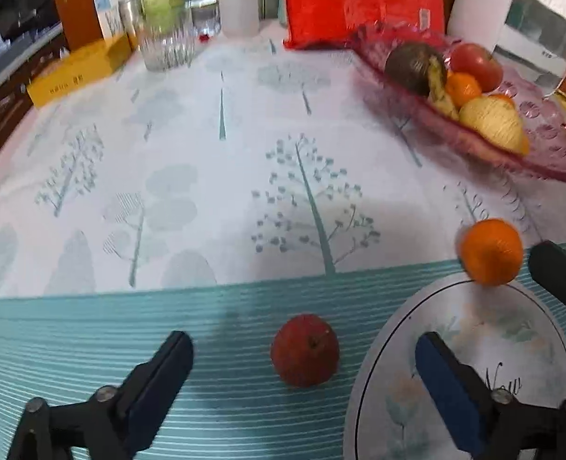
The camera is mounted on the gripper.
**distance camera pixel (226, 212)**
The depth is 0.194 m.

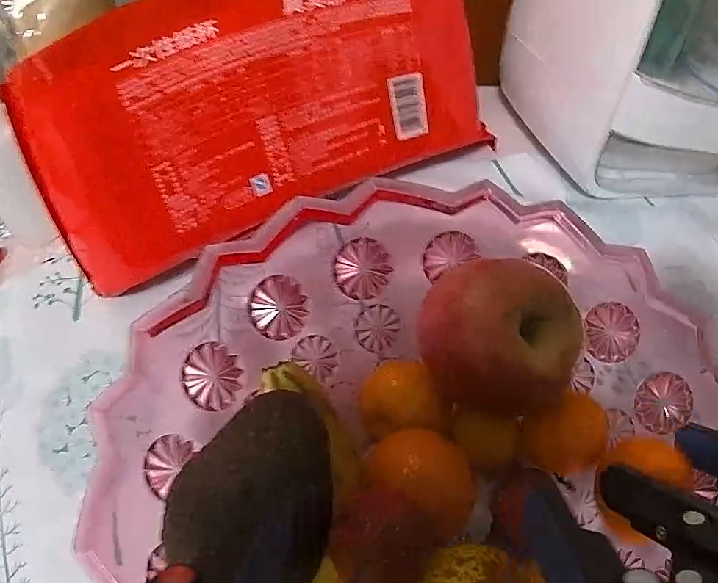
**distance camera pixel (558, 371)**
The depth is 0.150 m.

